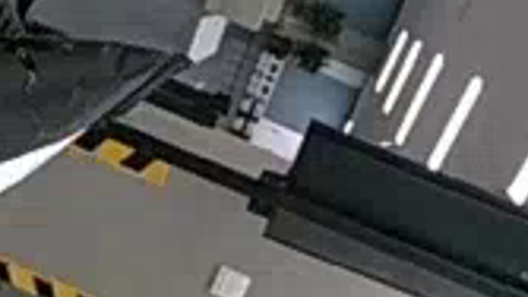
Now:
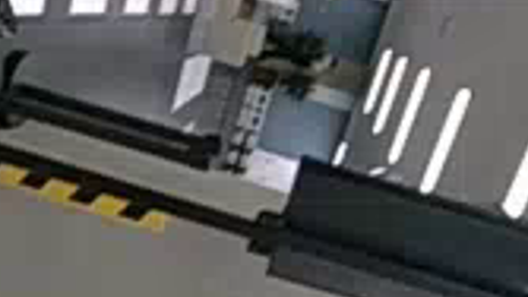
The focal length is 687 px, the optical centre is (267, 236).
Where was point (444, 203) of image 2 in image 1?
[450, 183]
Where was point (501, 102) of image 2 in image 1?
[513, 93]
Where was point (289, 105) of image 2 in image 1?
[300, 77]
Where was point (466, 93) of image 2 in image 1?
[479, 81]
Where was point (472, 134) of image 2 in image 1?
[481, 122]
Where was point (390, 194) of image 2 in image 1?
[397, 167]
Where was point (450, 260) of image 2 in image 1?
[449, 239]
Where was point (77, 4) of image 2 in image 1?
out of view
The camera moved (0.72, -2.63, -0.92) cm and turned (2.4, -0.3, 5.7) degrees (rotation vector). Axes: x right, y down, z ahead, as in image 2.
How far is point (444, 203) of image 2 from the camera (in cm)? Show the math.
Same point in image 1: (450, 183)
Lens distortion: small
Corrected for the turn = (450, 183) rotated by (-2.4, 0.3, -5.7) degrees = (449, 194)
Shift in y = 194 - 203 = -9 px, too small to triangulate
Estimated depth ≈ 169.4 cm
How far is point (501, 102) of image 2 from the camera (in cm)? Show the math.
Same point in image 1: (513, 93)
Lens distortion: small
Corrected for the turn = (513, 93) rotated by (-2.4, 0.3, -5.7) degrees = (501, 99)
Shift in y = 99 - 102 = -3 px, too small to triangulate
Estimated depth ≈ 486.7 cm
